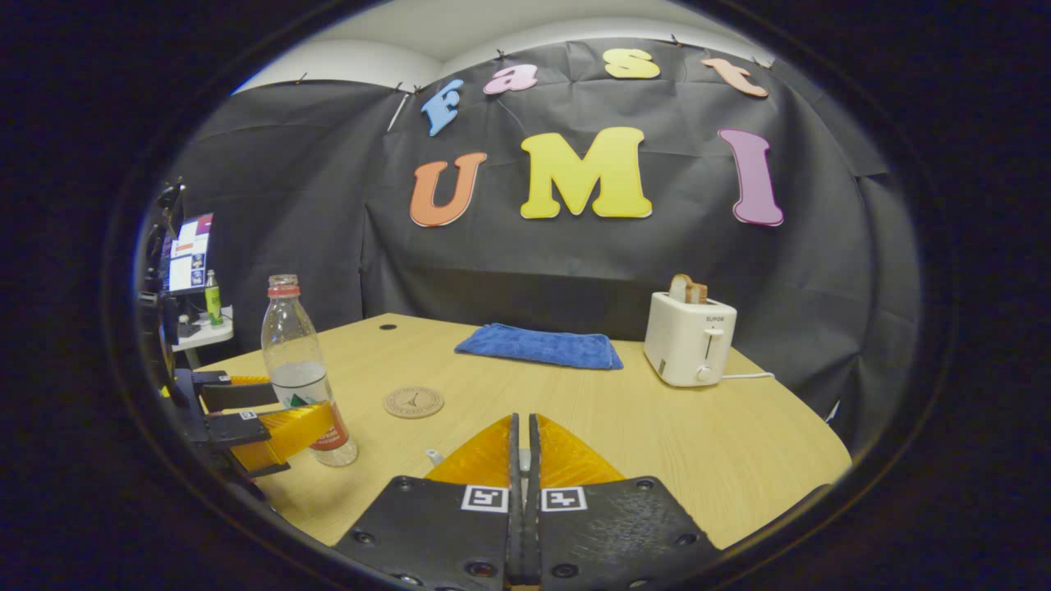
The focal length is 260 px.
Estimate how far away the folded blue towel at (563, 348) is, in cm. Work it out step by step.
Actual span ≈ 35.7 cm
Edges: (467, 338), (616, 354)
Apparent span = √((616 − 467)² + (354 − 338)²) = 150 px
Distance from the camera = focal length × actual span / apparent span = 260 × 35.7 / 150 = 61.9 cm
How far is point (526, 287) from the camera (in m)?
0.72
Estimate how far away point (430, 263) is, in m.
0.83
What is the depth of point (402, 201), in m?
0.87
